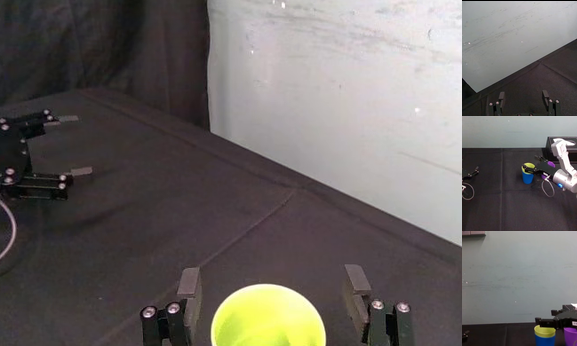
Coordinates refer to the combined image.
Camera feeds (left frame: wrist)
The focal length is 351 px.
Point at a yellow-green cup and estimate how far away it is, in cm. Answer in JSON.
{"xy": [267, 328], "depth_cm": 23.3}
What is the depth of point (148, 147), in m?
0.561
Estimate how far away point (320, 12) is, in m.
0.671
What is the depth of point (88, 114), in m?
0.668
